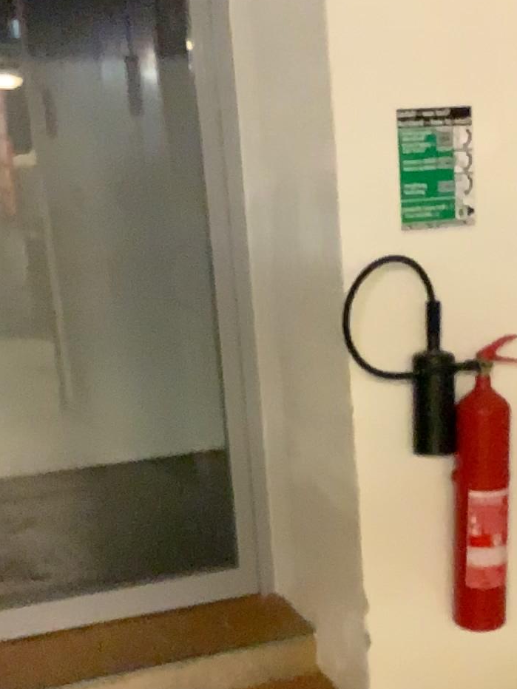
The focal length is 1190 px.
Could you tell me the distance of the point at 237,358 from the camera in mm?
3567

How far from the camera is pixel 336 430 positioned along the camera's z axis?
3.08 metres

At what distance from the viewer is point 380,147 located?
2.85 metres

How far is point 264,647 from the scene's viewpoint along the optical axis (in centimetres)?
341

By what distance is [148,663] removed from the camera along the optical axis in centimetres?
332

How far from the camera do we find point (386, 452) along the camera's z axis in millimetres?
2916

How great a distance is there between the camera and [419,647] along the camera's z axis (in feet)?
9.91

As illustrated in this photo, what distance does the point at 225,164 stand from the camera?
3.47 meters

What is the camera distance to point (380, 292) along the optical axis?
2.86 m
